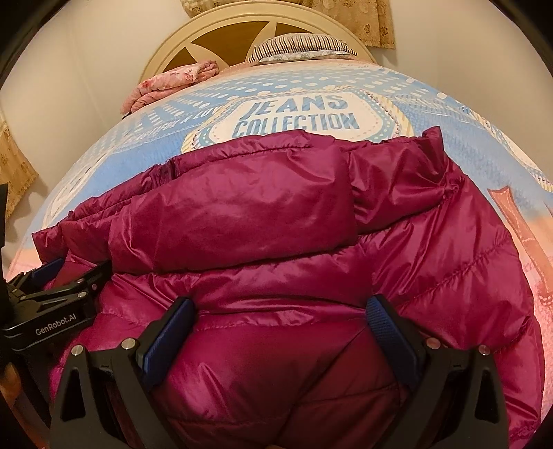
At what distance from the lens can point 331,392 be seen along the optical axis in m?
0.071

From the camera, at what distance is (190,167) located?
0.404ft

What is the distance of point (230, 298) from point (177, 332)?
3.1cm

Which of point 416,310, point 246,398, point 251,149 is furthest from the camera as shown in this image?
point 251,149

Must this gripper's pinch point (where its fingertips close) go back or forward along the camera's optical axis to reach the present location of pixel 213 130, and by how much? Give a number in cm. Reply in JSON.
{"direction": "forward", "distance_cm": 14.1}

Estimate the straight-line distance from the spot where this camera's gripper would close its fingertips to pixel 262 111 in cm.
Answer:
28.5

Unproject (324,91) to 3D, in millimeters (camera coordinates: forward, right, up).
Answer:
(337, 86, 285)

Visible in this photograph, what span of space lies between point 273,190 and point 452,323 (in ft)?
0.373

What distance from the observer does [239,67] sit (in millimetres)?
951

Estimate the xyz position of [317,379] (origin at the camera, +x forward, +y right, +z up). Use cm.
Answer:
(7.5, 1.6, -6.0)

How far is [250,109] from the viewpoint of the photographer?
30.6 cm

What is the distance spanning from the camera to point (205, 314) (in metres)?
0.102

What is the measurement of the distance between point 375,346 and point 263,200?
0.085 m

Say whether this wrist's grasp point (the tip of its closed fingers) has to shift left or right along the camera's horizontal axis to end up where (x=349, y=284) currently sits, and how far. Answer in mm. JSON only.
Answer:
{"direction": "right", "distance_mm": 33}

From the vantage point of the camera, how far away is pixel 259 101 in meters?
0.335

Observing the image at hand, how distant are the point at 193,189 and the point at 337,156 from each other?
0.076 m

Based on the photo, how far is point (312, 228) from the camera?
0.096 meters

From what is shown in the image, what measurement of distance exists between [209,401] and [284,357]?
37 millimetres

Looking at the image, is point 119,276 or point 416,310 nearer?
point 416,310

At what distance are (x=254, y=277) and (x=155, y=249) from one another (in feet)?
0.200

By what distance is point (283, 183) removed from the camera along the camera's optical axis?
3.79 inches

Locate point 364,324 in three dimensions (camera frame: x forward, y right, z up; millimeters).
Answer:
(93, 42, -43)

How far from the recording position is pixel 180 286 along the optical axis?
0.346 feet

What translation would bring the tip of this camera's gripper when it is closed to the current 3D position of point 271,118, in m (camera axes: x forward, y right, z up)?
(0.133, -0.013, 0.201)

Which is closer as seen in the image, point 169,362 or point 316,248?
point 169,362

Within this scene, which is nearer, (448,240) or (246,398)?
(246,398)

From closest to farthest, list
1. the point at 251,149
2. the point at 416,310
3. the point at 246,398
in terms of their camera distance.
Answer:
the point at 246,398
the point at 416,310
the point at 251,149
